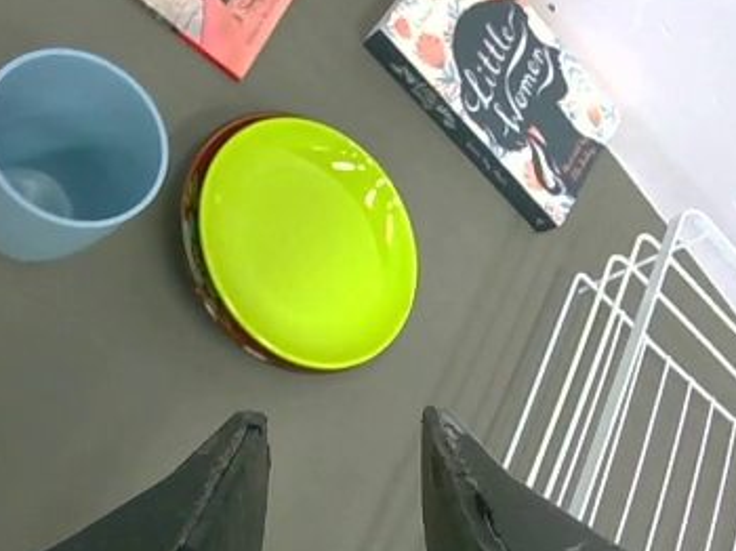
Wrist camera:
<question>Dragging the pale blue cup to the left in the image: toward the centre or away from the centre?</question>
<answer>away from the centre</answer>
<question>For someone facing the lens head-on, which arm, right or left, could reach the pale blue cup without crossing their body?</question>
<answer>right</answer>
